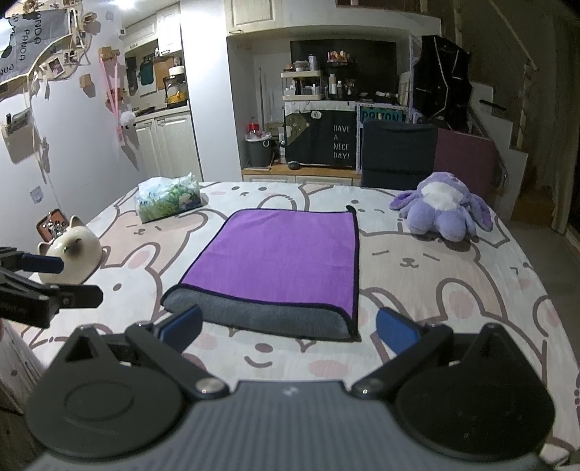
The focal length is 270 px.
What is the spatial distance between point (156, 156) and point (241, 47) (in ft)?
4.595

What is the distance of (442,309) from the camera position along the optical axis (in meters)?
0.355

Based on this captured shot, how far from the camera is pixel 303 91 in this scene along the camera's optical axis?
193.7cm

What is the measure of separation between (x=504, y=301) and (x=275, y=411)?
0.476m

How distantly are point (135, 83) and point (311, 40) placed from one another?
2148mm

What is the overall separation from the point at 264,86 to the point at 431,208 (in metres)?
2.342

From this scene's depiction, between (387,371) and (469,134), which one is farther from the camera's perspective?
(469,134)

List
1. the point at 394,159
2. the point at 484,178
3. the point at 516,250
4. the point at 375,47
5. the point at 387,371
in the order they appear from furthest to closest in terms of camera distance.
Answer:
the point at 375,47 > the point at 484,178 > the point at 394,159 > the point at 516,250 > the point at 387,371

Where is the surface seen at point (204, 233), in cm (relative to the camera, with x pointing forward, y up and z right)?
(57.0, 2.6, -18.6)

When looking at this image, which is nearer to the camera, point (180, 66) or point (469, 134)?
point (469, 134)

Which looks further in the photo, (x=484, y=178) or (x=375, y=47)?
(x=375, y=47)

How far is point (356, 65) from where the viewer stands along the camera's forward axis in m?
1.770

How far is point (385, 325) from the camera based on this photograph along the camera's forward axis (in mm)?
120

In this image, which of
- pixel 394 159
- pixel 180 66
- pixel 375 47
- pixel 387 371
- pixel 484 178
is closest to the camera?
pixel 387 371

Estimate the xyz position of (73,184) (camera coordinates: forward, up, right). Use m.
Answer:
(0.838, 0.254, -0.904)

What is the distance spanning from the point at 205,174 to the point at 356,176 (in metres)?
1.408

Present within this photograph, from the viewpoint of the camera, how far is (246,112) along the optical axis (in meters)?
2.235

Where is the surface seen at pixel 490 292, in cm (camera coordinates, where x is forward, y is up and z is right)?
(36.6, -8.0, 34.5)

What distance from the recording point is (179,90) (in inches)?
87.36

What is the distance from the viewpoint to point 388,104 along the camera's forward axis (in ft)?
5.826

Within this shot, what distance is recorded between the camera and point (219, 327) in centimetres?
36.2

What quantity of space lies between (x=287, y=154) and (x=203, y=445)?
2.387 meters

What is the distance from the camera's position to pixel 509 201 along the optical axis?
1.818 meters
